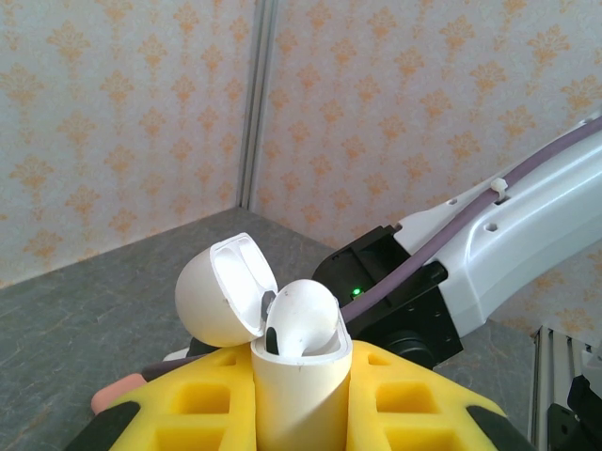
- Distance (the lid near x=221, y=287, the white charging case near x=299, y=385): 2.3 centimetres
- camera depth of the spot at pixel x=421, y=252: 19.1 centimetres
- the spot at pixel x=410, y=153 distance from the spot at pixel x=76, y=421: 67.9 centimetres
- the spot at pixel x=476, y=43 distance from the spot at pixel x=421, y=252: 59.8 centimetres
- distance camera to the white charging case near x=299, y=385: 6.9 centimetres
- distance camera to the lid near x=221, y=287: 6.9 centimetres
